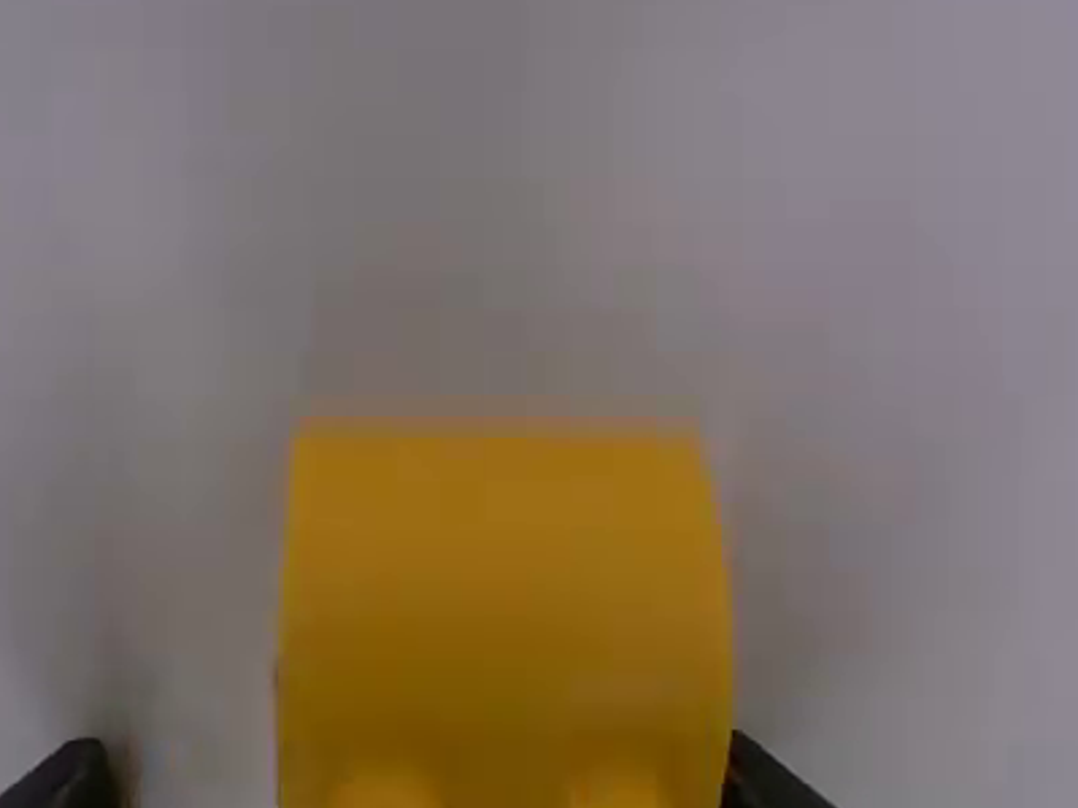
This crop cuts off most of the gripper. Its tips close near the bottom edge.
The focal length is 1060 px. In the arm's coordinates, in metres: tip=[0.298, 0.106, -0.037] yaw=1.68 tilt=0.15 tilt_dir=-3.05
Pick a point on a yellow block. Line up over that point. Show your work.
Yellow block: at (506, 587)
Spot straight below the gripper: (408, 795)
Gap right in the picture ≈ 0.007 m
Gap up in the picture ≈ 0.027 m
Picture right, in the arm's axes = (cos(yaw), sin(yaw)) = (cos(1.68), sin(1.68)) = (-0.109, 0.994)
Picture up, in the arm's axes = (-sin(yaw), cos(yaw)) = (-0.994, -0.109)
Move = gap right * picture right + gap up * picture up = 0.007 * (-0.109, 0.994) + 0.027 * (-0.994, -0.109) = (-0.028, 0.004) m
Target = tip + move = (0.298, 0.106) + (-0.028, 0.004) = (0.270, 0.110) m
Length of the move = sqrt((-0.028)^2 + 0.004^2) = 0.028 m
Lined up before moving (within 0.02 m)? 0.028 >= 0.02, so no
